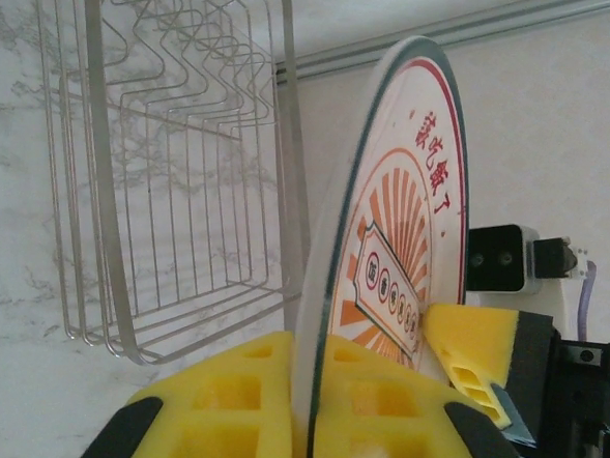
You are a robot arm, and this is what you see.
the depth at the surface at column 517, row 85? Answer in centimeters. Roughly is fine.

approx. 61 centimeters

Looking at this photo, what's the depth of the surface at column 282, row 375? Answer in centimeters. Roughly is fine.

approx. 7 centimeters

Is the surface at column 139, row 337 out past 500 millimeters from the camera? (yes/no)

no

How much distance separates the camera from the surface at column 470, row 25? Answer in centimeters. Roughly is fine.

approx. 62 centimeters

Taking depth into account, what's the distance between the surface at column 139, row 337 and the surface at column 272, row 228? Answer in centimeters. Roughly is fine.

approx. 32 centimeters

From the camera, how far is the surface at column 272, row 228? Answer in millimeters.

approx. 685 millimeters

